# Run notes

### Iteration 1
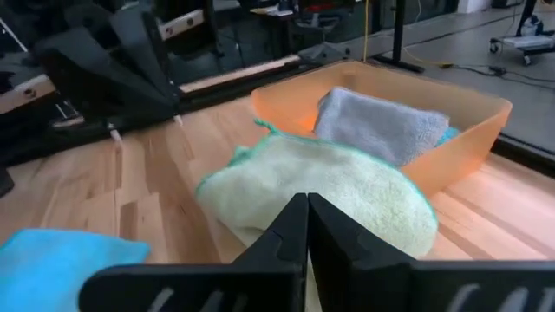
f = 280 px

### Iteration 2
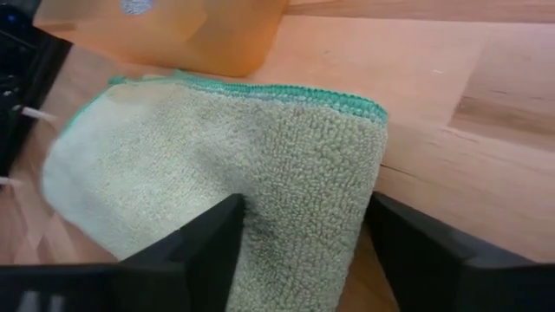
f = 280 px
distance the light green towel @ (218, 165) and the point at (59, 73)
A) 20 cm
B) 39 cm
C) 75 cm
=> B)
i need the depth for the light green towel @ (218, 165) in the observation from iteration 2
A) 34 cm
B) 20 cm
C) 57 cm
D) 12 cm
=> D)
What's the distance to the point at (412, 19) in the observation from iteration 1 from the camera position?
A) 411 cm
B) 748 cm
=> A)
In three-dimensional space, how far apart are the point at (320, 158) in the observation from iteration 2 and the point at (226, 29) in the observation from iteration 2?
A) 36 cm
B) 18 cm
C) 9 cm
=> C)
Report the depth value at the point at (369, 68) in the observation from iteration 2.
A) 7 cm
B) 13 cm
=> B)
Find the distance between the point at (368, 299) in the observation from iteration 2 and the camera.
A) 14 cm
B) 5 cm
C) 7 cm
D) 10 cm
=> D)
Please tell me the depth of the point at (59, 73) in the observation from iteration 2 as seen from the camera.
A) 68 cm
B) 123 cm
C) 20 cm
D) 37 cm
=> D)
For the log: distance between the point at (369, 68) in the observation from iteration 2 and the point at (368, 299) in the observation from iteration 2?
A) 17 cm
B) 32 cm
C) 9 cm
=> C)
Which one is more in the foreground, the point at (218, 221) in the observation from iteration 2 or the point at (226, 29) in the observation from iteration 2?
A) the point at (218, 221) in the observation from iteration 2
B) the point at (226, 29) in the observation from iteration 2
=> A)
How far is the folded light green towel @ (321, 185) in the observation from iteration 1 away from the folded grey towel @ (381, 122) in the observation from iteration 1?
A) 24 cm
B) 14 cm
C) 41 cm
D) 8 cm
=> B)
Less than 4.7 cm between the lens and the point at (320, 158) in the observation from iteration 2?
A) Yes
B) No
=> B)
